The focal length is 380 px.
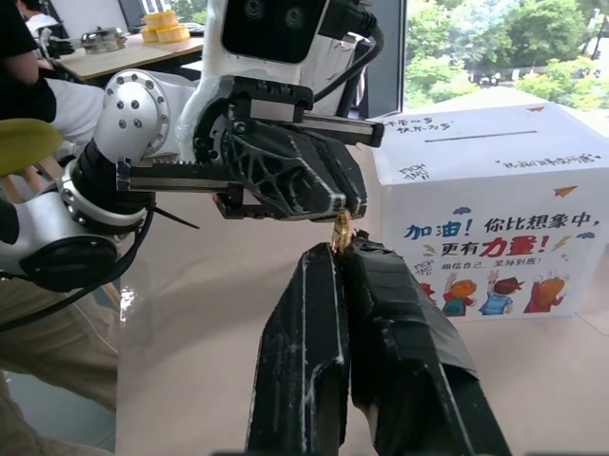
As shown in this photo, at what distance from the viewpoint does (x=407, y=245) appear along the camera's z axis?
0.301 metres

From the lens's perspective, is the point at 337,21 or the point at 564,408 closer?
the point at 337,21

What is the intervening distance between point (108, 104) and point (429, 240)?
258 millimetres

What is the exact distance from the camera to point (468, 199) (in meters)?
0.277

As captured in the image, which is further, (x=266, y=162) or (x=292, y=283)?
(x=266, y=162)

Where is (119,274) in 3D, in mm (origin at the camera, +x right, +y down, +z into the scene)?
(-171, 49, 348)

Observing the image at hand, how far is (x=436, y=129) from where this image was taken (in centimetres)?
33.2

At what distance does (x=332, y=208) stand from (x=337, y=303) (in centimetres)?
3.4

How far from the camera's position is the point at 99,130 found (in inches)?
10.27

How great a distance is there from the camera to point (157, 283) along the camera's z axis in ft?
1.360

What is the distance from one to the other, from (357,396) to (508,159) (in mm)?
268

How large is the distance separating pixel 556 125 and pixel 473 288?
15.2 centimetres

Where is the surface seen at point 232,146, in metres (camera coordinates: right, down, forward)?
(-0.027, -0.030, 0.146)

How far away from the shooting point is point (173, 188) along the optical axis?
158 mm

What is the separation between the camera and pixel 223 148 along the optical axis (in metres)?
0.165

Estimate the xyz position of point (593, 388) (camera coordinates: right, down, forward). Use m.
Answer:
(0.219, 0.126, 0.274)

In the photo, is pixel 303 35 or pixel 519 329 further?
pixel 519 329

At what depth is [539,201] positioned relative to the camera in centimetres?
27.3

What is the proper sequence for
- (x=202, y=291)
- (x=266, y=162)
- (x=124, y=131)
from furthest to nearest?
(x=202, y=291), (x=124, y=131), (x=266, y=162)

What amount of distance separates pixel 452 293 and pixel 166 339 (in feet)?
0.865

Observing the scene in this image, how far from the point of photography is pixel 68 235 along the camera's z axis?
29.6 centimetres

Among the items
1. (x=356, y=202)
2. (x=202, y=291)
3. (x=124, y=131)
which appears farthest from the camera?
(x=202, y=291)

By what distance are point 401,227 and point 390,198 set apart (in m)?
0.028
